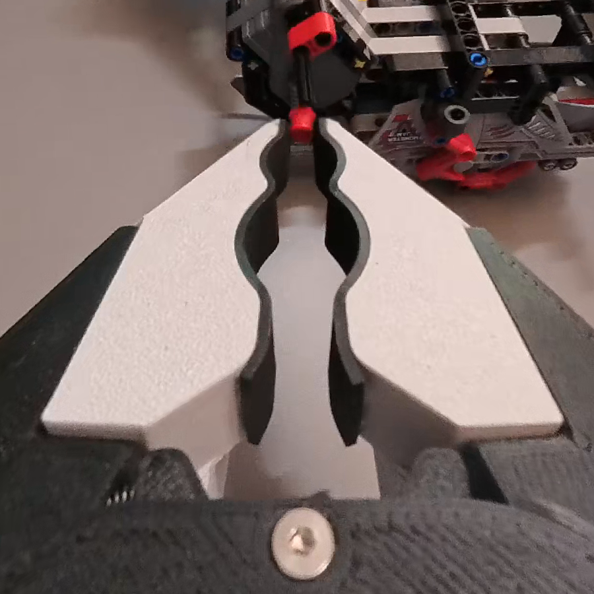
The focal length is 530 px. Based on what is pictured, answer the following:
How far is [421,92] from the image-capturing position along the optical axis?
17.9cm

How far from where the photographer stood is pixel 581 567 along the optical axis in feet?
0.181

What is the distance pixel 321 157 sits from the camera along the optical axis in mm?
121

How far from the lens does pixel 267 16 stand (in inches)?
5.90

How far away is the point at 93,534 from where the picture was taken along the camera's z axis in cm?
5.7

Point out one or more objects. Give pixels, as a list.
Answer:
- model (492, 47)
- red bush (301, 121)

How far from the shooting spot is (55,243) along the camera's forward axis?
0.646ft

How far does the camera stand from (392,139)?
19.2 centimetres

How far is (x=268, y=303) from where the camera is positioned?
0.083m
